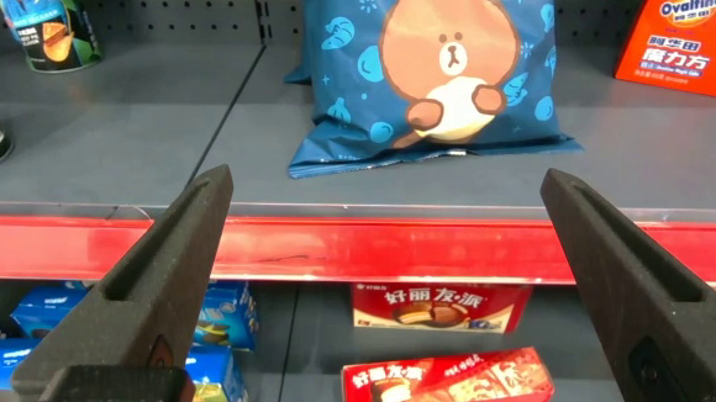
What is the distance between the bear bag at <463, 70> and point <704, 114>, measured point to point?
approx 24.6 centimetres
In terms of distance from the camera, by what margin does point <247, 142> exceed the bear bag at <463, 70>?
Point <247, 142> is 5.7 centimetres farther back.
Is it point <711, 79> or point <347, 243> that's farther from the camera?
That's point <711, 79>.
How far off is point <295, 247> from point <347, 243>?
The distance is about 3.3 centimetres.
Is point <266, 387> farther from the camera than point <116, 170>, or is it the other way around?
Looks like point <266, 387>.
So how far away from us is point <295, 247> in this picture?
Approximately 25.6 centimetres.
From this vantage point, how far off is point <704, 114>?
Somewhere near 34.4 centimetres.
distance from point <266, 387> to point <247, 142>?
roughly 41.0 centimetres
